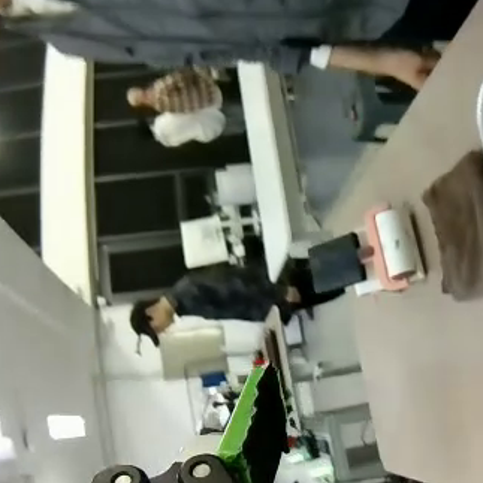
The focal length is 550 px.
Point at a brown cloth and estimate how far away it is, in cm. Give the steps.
Location: (462, 204)
Opposite edges: (452, 169), (482, 296)
Apparent span = sqrt((482 - 452)^2 + (296 - 169)^2) = 130 px
Physical span ≈ 16.4 cm
Distance = focal length * physical span / apparent span = 550 * 16.4 / 130 = 69.4 cm
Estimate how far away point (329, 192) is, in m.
4.477
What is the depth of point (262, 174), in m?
2.311
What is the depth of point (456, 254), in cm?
69.5
